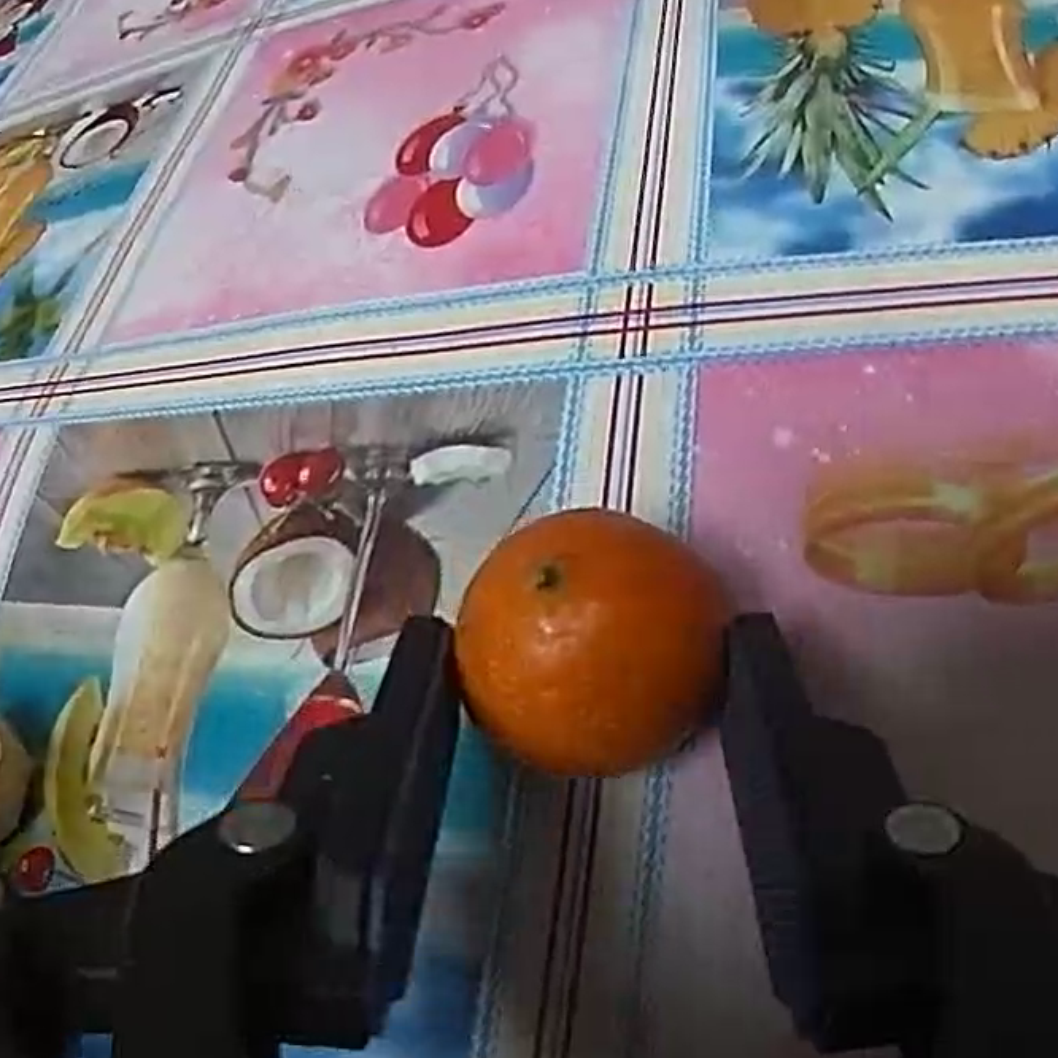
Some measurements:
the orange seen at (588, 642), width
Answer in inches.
Approximately 1.2 inches
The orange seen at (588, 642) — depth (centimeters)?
Approximately 10.6 centimeters
